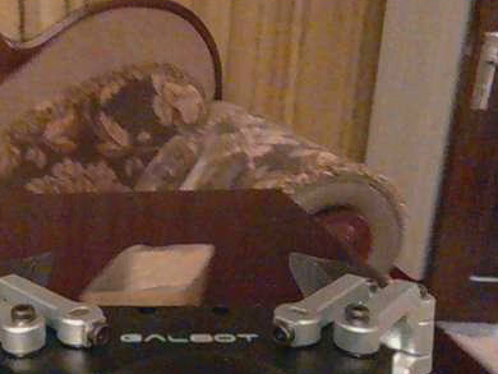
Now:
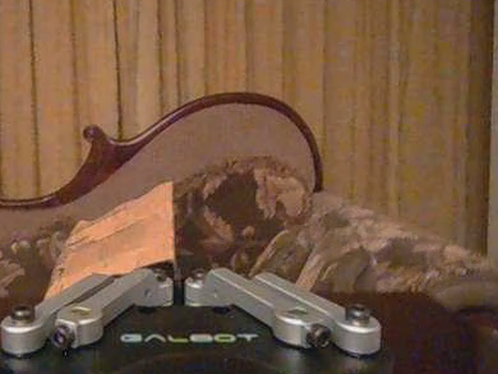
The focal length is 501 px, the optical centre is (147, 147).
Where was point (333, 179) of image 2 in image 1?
[234, 87]
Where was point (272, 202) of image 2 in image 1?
[169, 109]
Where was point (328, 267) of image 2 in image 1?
[210, 169]
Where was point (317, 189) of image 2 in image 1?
[216, 97]
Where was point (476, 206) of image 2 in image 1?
[362, 119]
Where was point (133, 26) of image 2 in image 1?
out of view
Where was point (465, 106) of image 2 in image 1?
[362, 24]
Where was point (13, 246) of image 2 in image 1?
out of view
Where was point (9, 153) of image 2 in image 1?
out of view
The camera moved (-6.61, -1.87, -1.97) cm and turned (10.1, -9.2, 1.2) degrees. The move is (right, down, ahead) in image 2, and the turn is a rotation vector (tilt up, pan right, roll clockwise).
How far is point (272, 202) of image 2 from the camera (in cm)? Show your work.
Same point in image 1: (169, 109)
Lens distortion: small
Corrected for the turn = (169, 109) rotated by (-10.1, 9.2, -1.2) degrees = (251, 197)
Shift in x = 251 - 272 = -21 px
Pixels from centre = 251 - 147 = 104 px
Depth = (focal length * move right - pixels from centre * move ahead) / shift = (501 * (-6.61) - 104 * (-1.97)) / (-21) = (-3311.61 - (-204.88)) / (-21) = -3106.73 / (-21) = 147.9 cm
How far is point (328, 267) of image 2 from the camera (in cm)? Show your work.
Same point in image 1: (210, 169)
Lens distortion: small
Corrected for the turn = (210, 169) rotated by (-10.1, 9.2, -1.2) degrees = (298, 259)
Shift in x = 298 - 328 = -30 px
Pixels from centre = 298 - 147 = 151 px
Depth = (focal length * move right - pixels from centre * move ahead) / shift = (501 * (-6.61) - 151 * (-1.97)) / (-30) = (-3311.61 - (-297.47)) / (-30) = -3014.14 / (-30) = 100.5 cm
